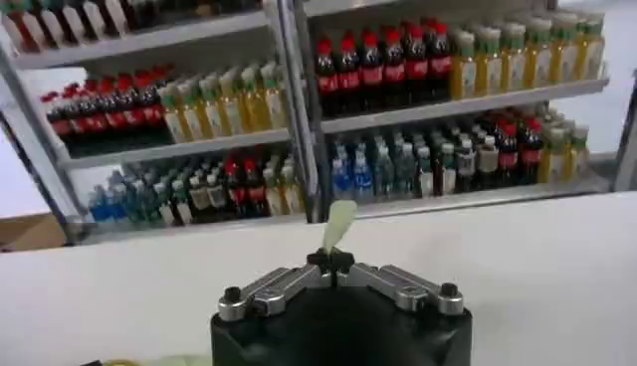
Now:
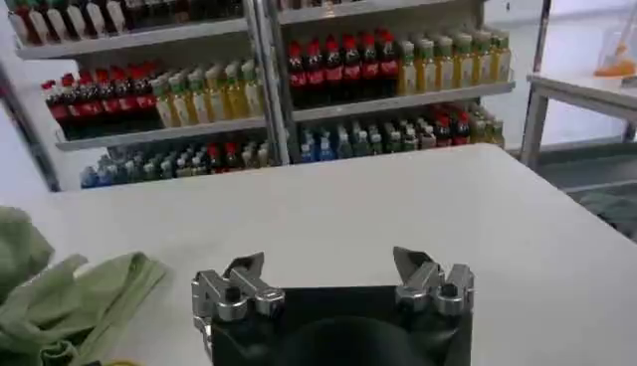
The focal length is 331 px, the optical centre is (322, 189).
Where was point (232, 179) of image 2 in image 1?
[235, 246]
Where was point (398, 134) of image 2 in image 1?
[451, 147]
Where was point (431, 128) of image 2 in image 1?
[492, 139]
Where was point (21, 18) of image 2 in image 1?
[14, 22]
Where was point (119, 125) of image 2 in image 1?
[126, 141]
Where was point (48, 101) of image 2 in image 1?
[49, 116]
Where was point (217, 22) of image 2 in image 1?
[231, 17]
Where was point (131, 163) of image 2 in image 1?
[141, 182]
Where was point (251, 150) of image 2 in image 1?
[273, 167]
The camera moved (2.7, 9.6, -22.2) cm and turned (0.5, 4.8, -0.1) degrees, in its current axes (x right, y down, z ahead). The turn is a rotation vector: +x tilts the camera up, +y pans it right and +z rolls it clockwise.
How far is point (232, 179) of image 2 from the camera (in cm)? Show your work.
In image 1: (235, 246)
Lens distortion: small
With the camera's turn undone = (235, 246) rotated by (-0.5, -4.8, 0.1) degrees = (204, 250)
Shift in y = 250 - 179 = 71 px
Pixels from centre = 250 - 189 = 61 px
Depth = (focal length · move down - pixels from centre · move ahead) / shift = (331 · 9.6 - 61 · (-22.2)) / 71 = (3177.6 - (-1354.2)) / 71 = 4531.8 / 71 = 63.8 cm
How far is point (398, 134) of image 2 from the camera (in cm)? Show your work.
In image 1: (451, 147)
Lens distortion: small
With the camera's turn undone = (451, 147) rotated by (-0.5, -4.8, 0.1) degrees = (420, 151)
Shift in x = 420 - 398 = 22 px
Pixels from centre = 420 - 322 = 98 px
Depth = (focal length · move right - pixels from centre · move ahead) / shift = (331 · 2.7 - 98 · (-22.2)) / 22 = (893.7 - (-2175.6)) / 22 = 3069.3 / 22 = 139.5 cm
